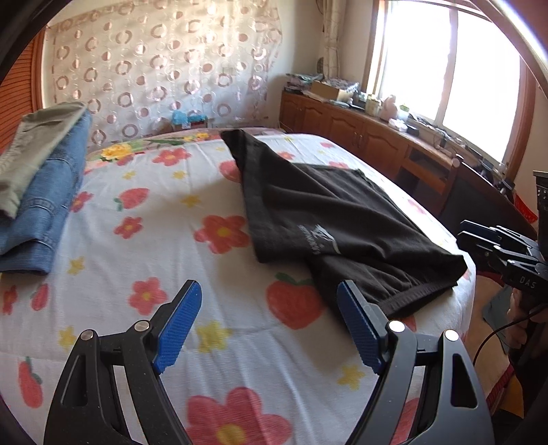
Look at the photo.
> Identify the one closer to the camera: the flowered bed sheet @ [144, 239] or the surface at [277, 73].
The flowered bed sheet @ [144, 239].
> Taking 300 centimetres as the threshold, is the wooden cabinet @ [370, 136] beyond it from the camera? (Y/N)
N.
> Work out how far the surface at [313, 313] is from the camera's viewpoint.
15.3 centimetres.
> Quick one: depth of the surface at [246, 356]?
12.4 centimetres.
